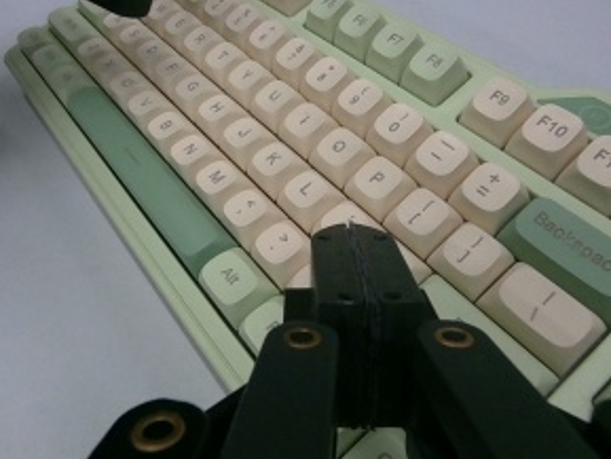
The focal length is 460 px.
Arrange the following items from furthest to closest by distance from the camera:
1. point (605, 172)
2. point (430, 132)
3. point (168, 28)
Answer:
point (168, 28) > point (430, 132) > point (605, 172)

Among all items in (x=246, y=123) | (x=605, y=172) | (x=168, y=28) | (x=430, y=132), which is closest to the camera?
(x=605, y=172)

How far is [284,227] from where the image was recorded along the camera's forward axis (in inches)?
5.75

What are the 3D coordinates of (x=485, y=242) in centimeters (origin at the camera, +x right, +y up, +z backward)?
(5.0, -0.4, -12.7)

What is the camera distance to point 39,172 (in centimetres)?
22.5

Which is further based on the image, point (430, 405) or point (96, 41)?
point (96, 41)

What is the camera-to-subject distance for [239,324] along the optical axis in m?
0.134

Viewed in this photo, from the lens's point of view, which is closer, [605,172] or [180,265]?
[605,172]

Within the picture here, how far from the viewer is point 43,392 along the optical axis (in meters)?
0.163

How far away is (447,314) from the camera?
12.2 centimetres

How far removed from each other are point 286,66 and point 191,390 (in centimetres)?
12.5

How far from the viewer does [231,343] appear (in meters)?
0.132

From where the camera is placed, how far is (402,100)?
0.164 metres

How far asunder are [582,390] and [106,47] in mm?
233

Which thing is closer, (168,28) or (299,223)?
(299,223)

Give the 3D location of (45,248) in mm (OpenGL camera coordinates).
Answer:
(-112, -8, -199)

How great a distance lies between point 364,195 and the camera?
146 millimetres

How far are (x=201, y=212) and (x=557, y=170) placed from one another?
0.113m

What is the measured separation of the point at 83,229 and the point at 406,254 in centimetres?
14.2

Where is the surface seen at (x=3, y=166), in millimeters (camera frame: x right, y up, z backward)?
(-154, 32, -233)

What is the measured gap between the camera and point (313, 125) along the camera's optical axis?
0.164 m

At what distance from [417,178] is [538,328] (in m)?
0.057

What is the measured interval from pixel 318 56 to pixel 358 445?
13.9 cm
